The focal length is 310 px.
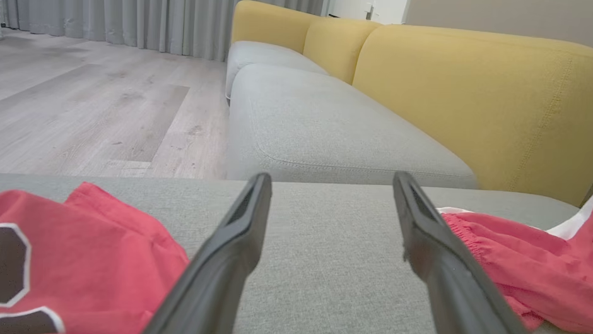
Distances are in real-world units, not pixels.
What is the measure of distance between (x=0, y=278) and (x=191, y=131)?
4.621ft

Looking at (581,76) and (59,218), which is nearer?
(59,218)

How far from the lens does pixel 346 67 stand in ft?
5.460

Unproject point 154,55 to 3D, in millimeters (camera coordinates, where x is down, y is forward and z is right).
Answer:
(-1041, 2974, -1316)

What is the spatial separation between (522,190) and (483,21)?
0.841m

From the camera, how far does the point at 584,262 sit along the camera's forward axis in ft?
0.878

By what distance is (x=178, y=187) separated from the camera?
36.5 centimetres

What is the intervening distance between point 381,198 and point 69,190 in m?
0.350

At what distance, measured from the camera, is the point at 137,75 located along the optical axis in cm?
223.1

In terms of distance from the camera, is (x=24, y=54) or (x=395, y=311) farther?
(x=24, y=54)

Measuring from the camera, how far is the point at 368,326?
0.217 m

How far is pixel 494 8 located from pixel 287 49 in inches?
63.60

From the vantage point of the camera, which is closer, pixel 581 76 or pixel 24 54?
pixel 581 76

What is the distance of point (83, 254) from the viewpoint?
18.4 cm

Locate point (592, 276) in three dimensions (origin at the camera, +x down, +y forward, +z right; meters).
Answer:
(0.101, 0.251, 0.271)

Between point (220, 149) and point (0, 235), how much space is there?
1.224 m

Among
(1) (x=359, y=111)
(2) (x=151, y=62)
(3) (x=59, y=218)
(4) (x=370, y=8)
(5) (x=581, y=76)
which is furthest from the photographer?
(2) (x=151, y=62)

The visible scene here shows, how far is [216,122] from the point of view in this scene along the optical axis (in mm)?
1642

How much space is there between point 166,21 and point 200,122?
2144 mm

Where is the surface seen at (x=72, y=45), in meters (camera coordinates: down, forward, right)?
(-1.020, 2.709, -1.873)

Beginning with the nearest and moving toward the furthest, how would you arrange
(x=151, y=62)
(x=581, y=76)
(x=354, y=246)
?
(x=354, y=246) → (x=581, y=76) → (x=151, y=62)

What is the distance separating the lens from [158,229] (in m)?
0.255

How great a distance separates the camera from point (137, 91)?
1906mm
